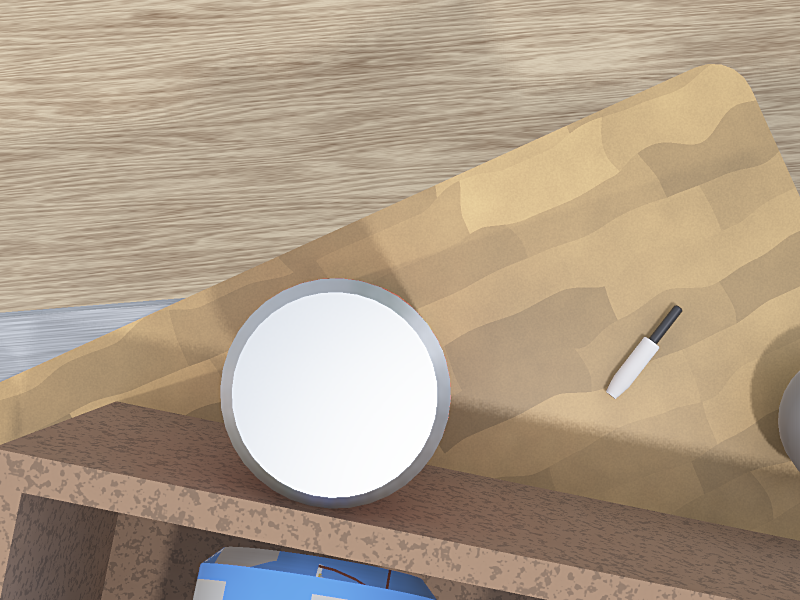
Which is the far one, the surface at (282,365) or the plug @ (641,356)? The plug @ (641,356) is the farther one.
How much distance separates the camera from the can @ (335,393)? Its depth is about 10.7 inches.
Which one is less deep in the scene, the surface at (407,369) or the surface at (102,257)? Going with the surface at (407,369).
Of the two, the surface at (57,563) and the surface at (64,479), which one is farther back? The surface at (57,563).
